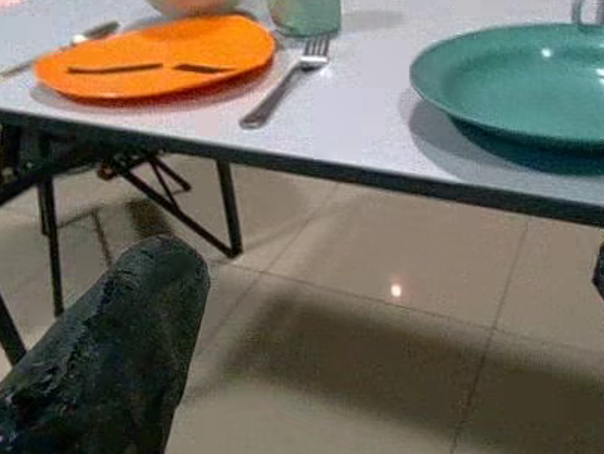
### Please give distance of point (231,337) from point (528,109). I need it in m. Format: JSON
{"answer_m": 0.861}

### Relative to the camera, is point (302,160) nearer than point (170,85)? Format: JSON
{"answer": true}

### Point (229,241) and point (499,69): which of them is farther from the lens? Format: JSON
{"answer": "point (229,241)"}

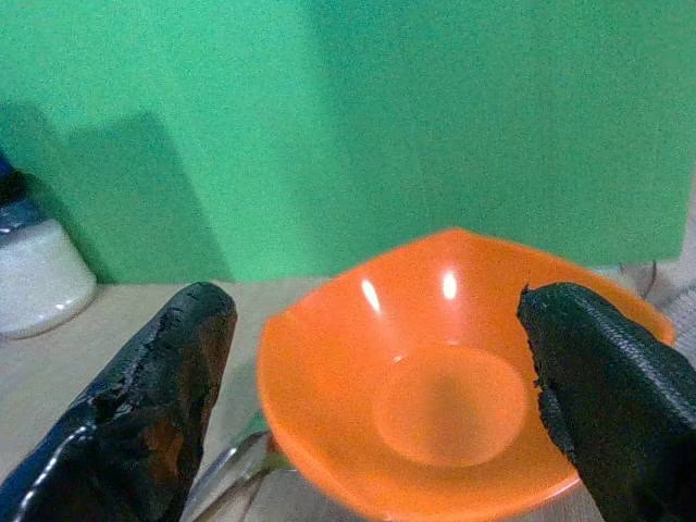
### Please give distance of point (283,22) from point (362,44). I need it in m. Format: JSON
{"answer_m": 0.057}

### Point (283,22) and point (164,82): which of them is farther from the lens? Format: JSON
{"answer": "point (164,82)"}

